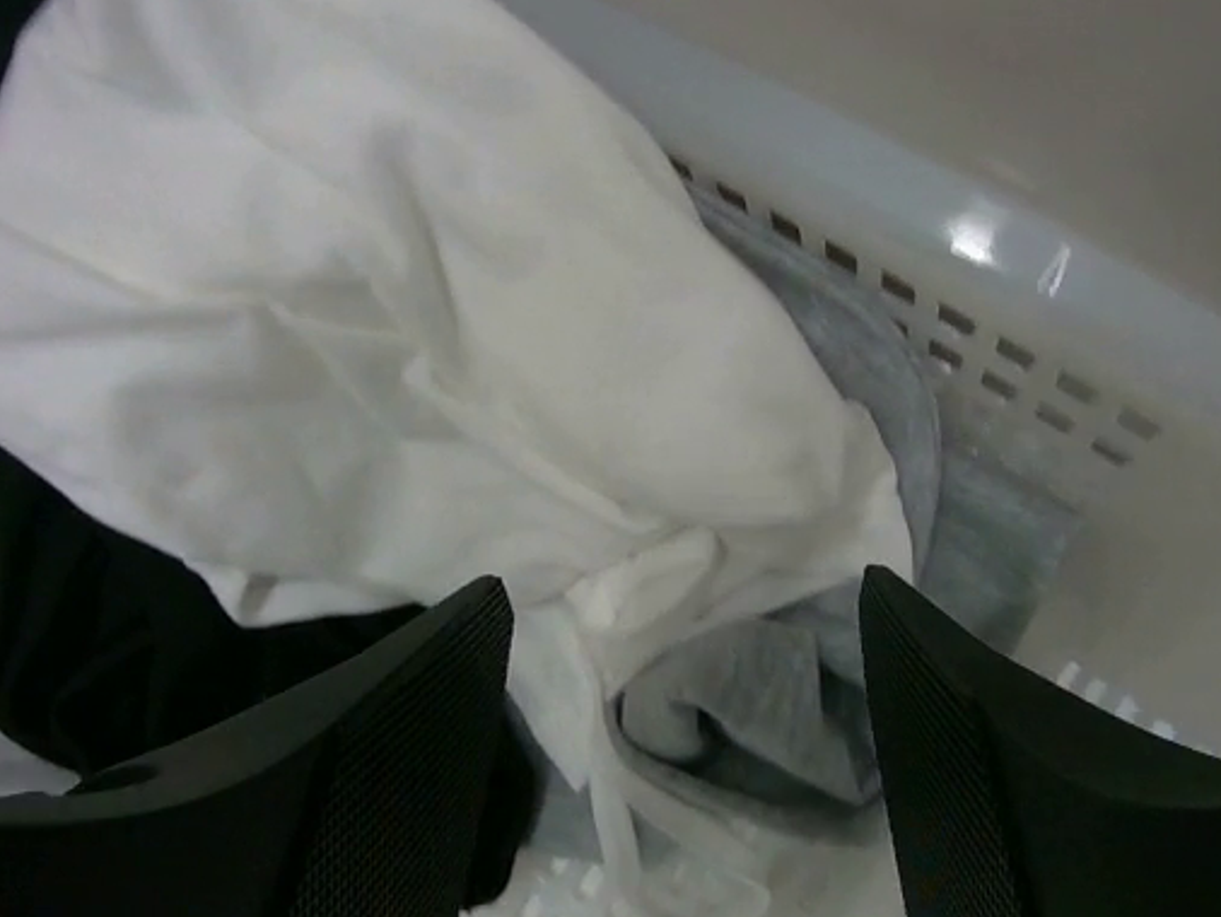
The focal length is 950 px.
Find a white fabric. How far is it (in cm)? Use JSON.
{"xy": [319, 281], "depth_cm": 17.3}
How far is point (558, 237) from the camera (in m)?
0.16
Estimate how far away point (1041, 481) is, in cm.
18.0
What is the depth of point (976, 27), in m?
0.21
